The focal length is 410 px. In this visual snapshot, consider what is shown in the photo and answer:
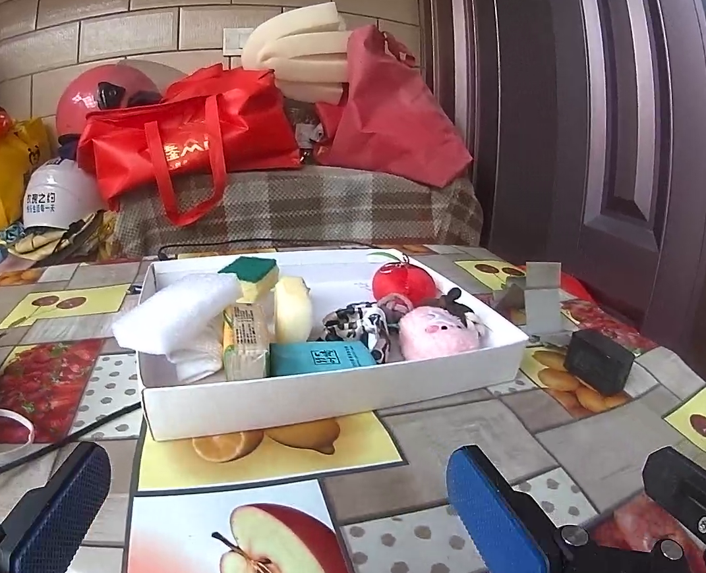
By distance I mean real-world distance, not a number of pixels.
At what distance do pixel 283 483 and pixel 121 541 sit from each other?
93 mm

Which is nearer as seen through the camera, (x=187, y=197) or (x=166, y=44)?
(x=187, y=197)

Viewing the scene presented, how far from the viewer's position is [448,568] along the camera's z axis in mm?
155

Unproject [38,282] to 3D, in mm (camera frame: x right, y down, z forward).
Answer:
(-447, -20, 459)

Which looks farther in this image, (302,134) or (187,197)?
(302,134)

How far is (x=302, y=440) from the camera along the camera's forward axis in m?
0.233

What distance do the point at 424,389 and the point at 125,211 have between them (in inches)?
24.80

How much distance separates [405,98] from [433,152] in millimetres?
125

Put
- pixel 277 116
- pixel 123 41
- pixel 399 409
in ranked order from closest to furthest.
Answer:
1. pixel 399 409
2. pixel 277 116
3. pixel 123 41

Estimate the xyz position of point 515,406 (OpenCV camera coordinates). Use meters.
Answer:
(0.130, 0.088, 0.292)

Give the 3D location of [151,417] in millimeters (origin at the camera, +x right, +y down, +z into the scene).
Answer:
(-115, 74, 205)

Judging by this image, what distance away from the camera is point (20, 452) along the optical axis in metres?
0.162

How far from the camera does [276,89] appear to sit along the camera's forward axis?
0.711 metres

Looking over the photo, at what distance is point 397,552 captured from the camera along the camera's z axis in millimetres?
163

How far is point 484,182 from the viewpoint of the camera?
2.839ft

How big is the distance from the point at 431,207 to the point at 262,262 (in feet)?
1.567

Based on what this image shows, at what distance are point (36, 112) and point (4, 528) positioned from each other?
115.2cm

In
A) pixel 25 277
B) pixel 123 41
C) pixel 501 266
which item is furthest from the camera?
pixel 123 41

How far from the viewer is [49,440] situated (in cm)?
19.3

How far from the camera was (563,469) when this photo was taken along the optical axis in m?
0.225

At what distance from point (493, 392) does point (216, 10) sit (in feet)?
3.523

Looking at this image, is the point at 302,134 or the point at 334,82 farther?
the point at 302,134

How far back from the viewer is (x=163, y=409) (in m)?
0.206
